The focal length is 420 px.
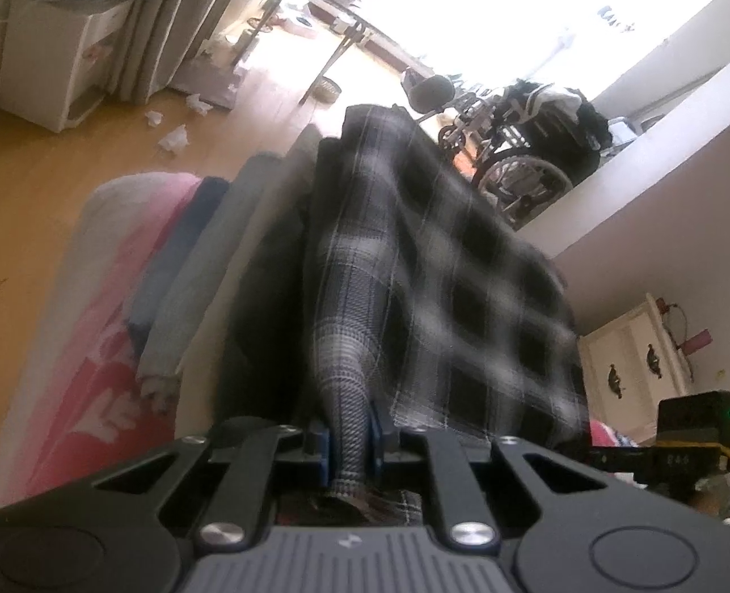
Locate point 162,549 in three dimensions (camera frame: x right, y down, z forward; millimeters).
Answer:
(-30, 37, 49)

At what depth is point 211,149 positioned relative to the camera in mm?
1161

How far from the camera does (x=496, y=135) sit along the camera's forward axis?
1772mm

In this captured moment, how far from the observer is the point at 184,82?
3.965ft

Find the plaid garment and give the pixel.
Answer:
(435, 275)

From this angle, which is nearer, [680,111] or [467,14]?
[680,111]

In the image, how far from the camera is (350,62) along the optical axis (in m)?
2.172

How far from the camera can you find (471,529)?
0.187 feet

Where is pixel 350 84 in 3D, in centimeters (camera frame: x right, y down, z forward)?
(-6.8, -110.2, 199.9)

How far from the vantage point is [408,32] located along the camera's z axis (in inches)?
97.24

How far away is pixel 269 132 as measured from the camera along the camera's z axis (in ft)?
4.509

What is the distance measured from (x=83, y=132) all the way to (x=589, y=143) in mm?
1923

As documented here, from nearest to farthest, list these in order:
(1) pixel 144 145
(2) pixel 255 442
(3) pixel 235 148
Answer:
(2) pixel 255 442, (1) pixel 144 145, (3) pixel 235 148

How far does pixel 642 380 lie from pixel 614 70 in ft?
5.601

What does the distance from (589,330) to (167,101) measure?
1925mm

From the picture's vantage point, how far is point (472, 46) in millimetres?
2459

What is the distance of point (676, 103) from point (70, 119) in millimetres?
2669

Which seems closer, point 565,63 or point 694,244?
point 694,244
